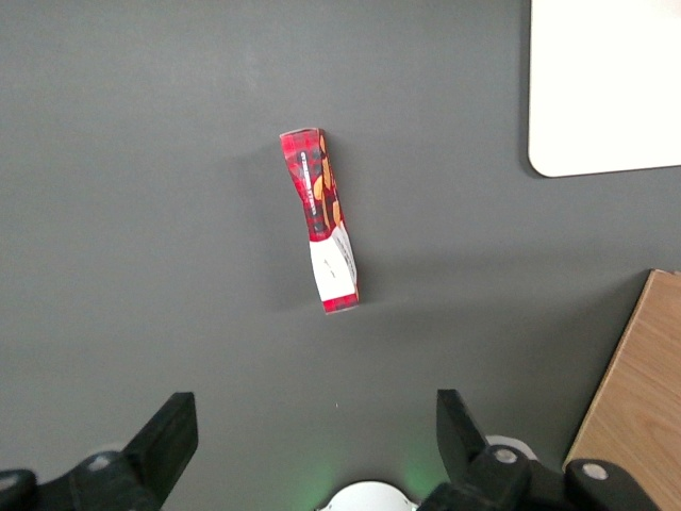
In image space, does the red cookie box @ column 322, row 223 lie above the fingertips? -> yes
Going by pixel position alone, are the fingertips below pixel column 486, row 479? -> no
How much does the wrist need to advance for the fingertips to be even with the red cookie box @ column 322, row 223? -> roughly 33.3 cm
